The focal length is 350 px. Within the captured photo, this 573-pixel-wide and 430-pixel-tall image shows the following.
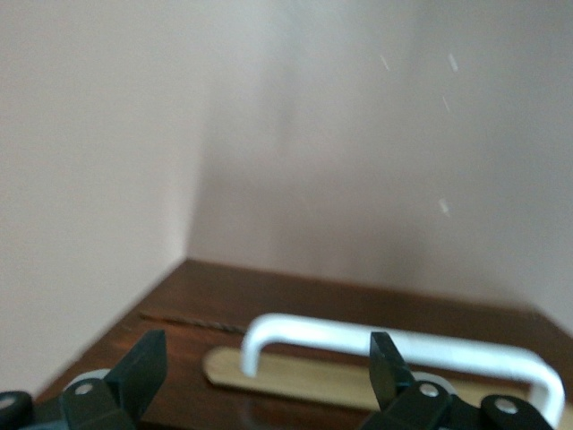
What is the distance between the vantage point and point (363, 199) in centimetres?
32.0

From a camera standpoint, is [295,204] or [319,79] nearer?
[319,79]

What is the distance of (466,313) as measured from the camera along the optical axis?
1.012ft

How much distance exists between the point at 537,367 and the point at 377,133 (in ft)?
0.671

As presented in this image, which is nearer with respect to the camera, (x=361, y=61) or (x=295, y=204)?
(x=361, y=61)

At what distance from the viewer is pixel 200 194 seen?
0.330 metres

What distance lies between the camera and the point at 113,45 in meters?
0.302

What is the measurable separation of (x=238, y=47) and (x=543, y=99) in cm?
25.9

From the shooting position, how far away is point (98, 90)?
1.026ft

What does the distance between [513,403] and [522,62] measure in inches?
11.36

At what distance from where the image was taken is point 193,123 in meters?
0.314

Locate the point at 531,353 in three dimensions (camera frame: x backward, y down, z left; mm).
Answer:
(-253, 99, -178)

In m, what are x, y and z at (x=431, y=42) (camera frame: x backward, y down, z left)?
(-0.283, -0.145, -0.117)

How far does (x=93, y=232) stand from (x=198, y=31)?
0.217 m

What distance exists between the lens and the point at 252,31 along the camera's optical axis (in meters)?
0.292

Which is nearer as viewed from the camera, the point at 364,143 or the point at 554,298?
the point at 364,143

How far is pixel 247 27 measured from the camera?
0.291 metres
